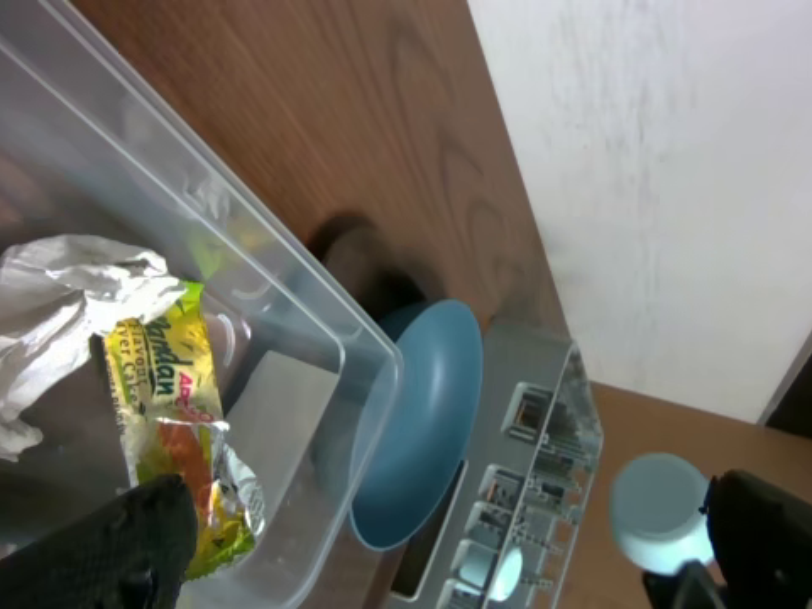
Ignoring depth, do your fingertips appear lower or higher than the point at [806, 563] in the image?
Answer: higher
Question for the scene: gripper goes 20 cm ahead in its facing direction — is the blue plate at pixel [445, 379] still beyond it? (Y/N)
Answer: Y
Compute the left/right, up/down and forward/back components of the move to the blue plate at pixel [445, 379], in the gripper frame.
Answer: 0.2 cm left, 21.7 cm down, 36.3 cm forward
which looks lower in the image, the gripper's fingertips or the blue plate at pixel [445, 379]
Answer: the gripper's fingertips
